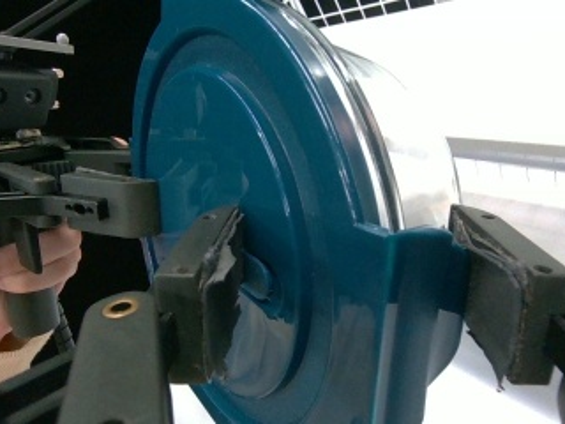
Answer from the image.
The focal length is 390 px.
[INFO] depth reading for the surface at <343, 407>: 8 cm.
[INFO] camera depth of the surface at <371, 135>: 7 cm.
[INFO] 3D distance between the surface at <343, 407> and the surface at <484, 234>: 5 cm.
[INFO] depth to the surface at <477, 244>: 8 cm.
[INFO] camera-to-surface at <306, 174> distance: 8 cm.
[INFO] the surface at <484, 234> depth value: 8 cm.
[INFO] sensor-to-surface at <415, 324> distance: 7 cm.
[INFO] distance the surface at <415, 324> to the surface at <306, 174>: 3 cm.
